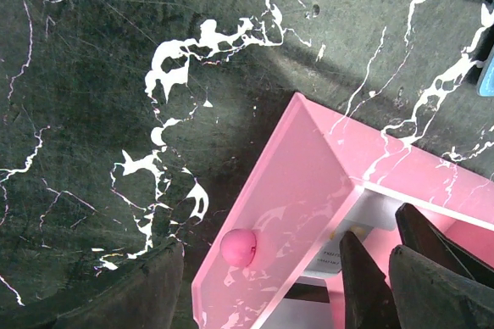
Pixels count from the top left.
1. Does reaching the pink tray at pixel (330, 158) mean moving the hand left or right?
Right.
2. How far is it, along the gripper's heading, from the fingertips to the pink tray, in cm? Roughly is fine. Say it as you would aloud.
Two centimetres.
